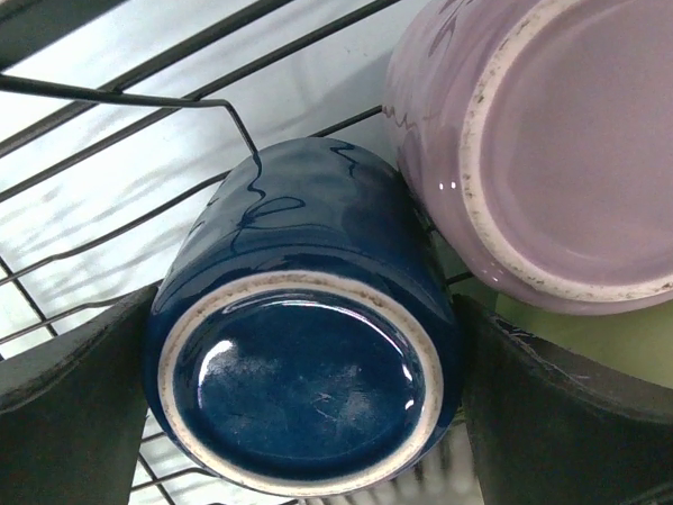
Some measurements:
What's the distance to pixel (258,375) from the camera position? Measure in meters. Close to 0.115 m.
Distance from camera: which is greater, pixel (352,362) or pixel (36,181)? Farther: pixel (36,181)
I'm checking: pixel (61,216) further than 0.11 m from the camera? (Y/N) Y
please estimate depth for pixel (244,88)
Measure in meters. Maybe 0.206 m.
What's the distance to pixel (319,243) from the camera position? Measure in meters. The depth is 0.107 m.
